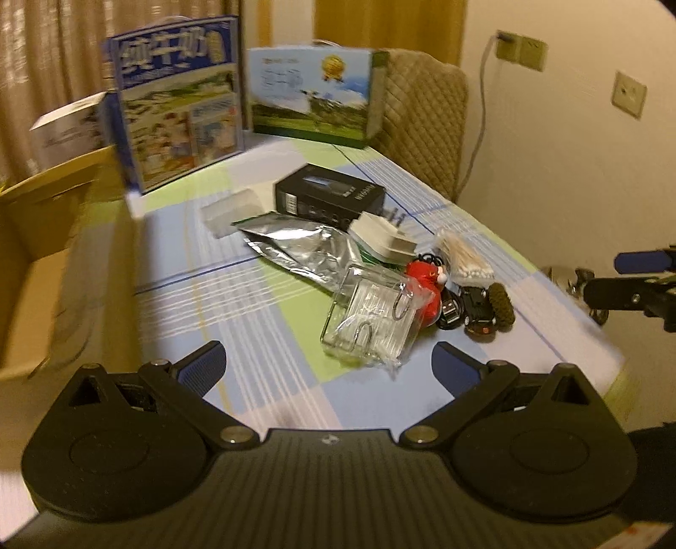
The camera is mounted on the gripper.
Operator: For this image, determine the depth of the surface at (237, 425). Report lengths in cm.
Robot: 6.3 centimeters
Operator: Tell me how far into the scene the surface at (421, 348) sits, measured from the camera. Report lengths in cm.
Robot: 27.0 centimeters
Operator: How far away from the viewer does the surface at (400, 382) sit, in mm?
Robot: 245 millimeters
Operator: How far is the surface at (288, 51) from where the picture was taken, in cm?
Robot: 51.7 centimeters
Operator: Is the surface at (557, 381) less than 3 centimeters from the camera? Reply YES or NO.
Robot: NO
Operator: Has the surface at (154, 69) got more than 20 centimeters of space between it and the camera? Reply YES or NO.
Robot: YES
